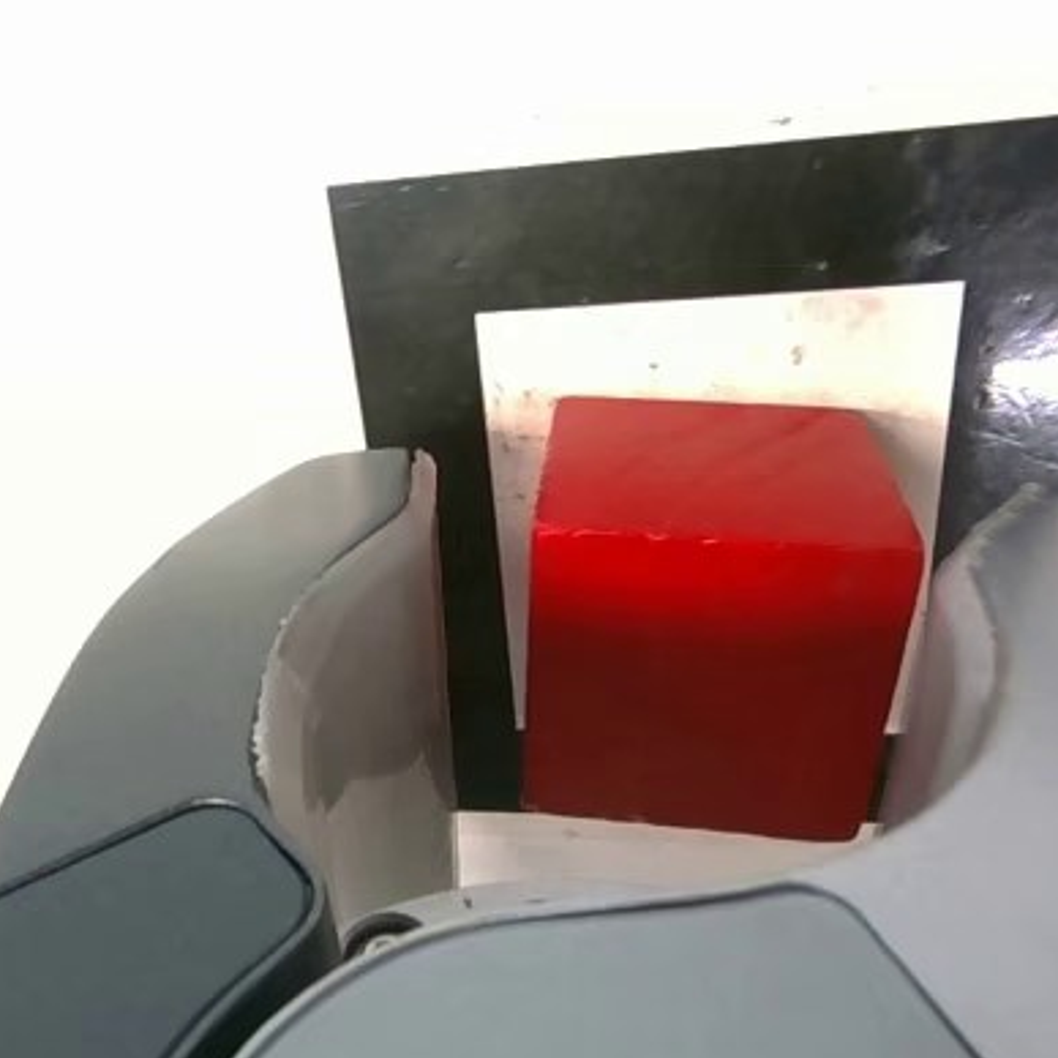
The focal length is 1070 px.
**Question:** Would you need to add to the red cube @ x=723, y=582's x-coordinate to reach the centre's x?
A: yes
B: no
**Answer:** B

**Question:** With x increasing rightward, is the step dx from the image centre to the red cube @ x=723, y=582 positive?
A: yes
B: no
**Answer:** A

